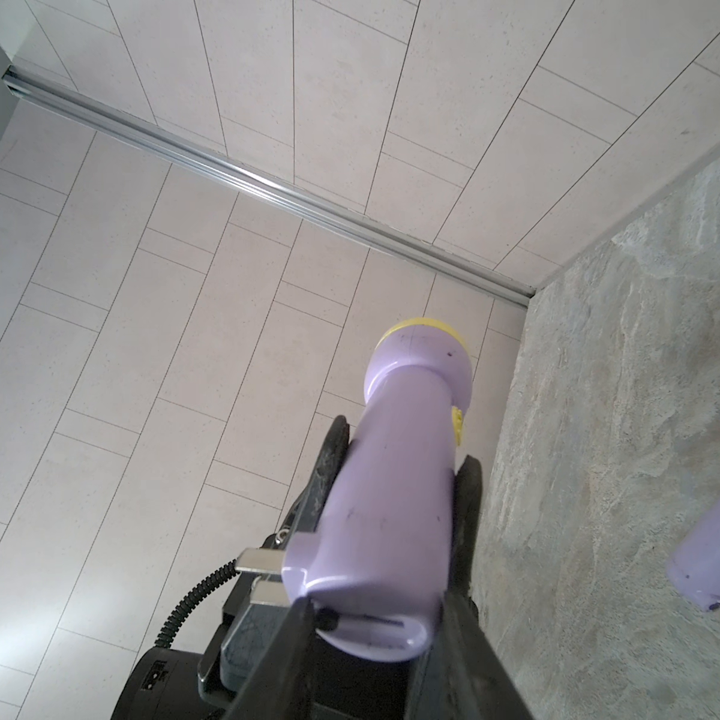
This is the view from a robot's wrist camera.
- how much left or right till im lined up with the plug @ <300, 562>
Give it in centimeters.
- left 2.0 centimeters
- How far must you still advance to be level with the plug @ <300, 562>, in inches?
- ~0.5 inches
